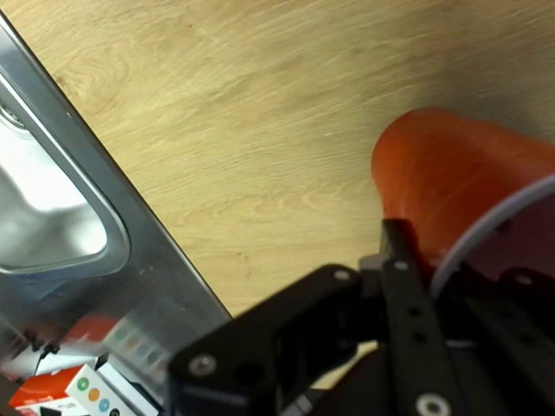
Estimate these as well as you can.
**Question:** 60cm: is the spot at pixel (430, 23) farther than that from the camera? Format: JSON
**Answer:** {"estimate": false}

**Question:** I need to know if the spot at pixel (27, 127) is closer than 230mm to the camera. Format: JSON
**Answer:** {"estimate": false}

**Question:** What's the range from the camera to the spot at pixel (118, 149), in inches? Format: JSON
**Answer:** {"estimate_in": 17.2}

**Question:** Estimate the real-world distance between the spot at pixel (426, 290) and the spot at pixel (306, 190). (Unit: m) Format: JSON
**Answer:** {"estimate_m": 0.280}

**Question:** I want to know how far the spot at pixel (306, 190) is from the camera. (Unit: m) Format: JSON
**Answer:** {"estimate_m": 0.393}

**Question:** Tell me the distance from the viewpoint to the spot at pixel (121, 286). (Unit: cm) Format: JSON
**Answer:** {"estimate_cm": 61.9}

